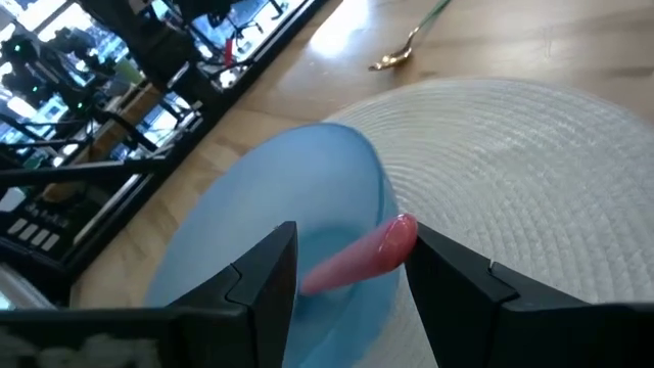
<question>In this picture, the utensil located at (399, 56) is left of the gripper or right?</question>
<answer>Right, I think.</answer>
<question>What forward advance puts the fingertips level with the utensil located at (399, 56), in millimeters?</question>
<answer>That'd be 260 mm.</answer>
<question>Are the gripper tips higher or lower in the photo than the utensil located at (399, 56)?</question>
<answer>In the photo, the gripper tips appear lower than the utensil located at (399, 56).</answer>
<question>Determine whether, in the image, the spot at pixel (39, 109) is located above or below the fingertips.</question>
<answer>In the image, the spot at pixel (39, 109) is above the fingertips.</answer>
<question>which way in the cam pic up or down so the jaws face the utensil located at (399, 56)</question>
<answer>In the picture, up.</answer>
